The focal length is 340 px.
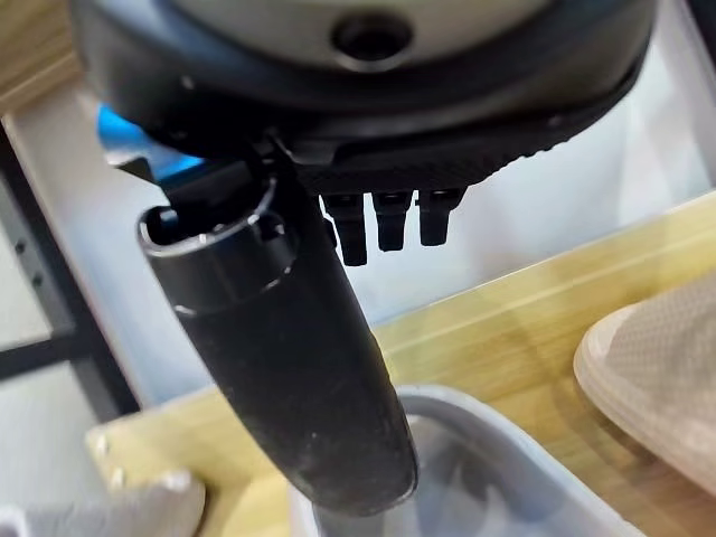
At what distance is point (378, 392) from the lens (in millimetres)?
79

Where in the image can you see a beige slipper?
(659, 370)

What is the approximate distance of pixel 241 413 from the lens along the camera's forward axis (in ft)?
0.246

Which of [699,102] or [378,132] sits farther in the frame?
[699,102]

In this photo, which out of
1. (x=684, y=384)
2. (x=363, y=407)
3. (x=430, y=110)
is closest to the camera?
(x=430, y=110)

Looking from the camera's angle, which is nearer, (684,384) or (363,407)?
(363,407)

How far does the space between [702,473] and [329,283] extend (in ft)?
0.568

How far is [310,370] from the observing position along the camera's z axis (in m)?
0.070

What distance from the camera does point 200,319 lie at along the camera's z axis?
2.44 inches

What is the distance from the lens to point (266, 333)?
64 mm

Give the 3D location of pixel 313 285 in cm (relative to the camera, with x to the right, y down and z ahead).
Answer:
(-0.8, 0.1, 6.3)

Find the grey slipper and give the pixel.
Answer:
(515, 480)

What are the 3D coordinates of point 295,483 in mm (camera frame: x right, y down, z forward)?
(-16, 55, 90)

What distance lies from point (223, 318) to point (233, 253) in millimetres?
13

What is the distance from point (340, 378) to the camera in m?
0.072

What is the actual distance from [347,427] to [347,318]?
29 millimetres

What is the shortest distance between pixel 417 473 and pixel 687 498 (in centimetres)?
16.3

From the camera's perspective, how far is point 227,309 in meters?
0.061

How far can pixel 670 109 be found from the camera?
234mm
